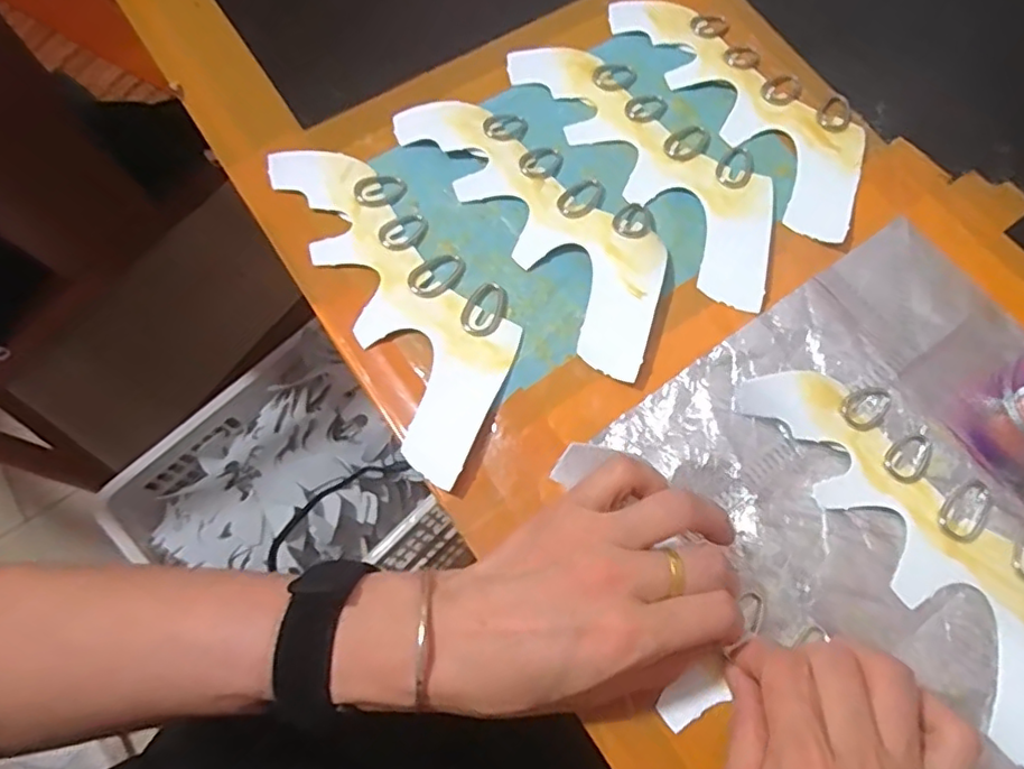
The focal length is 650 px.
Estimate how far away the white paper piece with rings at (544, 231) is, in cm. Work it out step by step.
Edge pixels: (404, 110), (634, 382)
True span ≈ 20.4 cm
Apparent span = √((634 − 404)² + (382 − 110)²) = 356 px
Depth = focal length × true span ÷ apparent span = 650 × 20.4 ÷ 356 = 37.2 cm
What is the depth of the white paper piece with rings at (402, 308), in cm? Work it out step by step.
Edge pixels: (285, 153), (451, 490)
True span ≈ 20.7 cm
Apparent span = √((451 − 285)² + (490 − 153)²) = 376 px
Depth = focal length × true span ÷ apparent span = 650 × 20.7 ÷ 376 = 35.8 cm
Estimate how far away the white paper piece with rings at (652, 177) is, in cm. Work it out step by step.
Edge pixels: (523, 49), (760, 309)
True span ≈ 21.3 cm
Apparent span = √((760 − 523)² + (309 − 49)²) = 352 px
Depth = focal length × true span ÷ apparent span = 650 × 21.3 ÷ 352 = 39.3 cm
